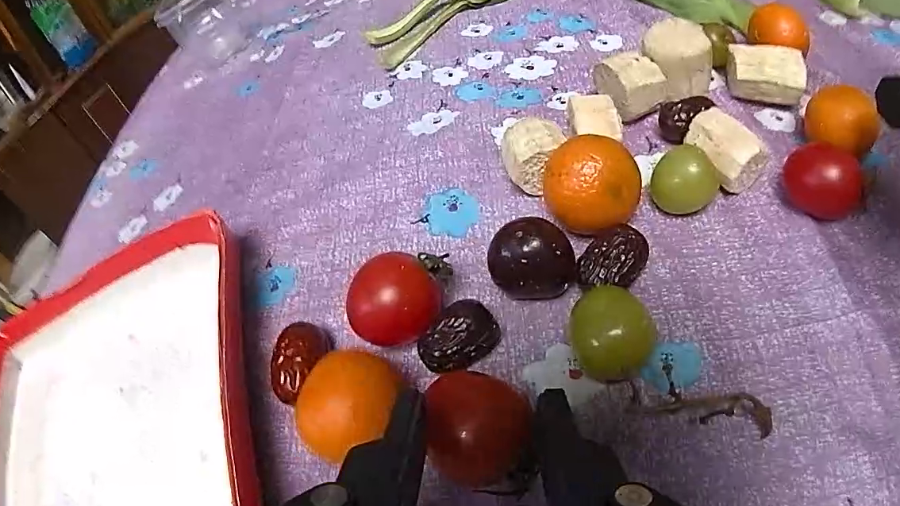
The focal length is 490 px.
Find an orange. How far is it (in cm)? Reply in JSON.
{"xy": [344, 406], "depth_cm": 13.2}
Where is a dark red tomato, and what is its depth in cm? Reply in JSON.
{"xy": [475, 425], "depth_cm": 11.5}
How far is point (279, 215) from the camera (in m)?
0.229
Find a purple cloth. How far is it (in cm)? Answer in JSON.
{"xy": [860, 393], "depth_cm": 11.8}
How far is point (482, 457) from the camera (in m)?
0.114
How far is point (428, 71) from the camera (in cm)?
27.1
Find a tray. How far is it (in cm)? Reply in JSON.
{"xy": [106, 393], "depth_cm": 18.2}
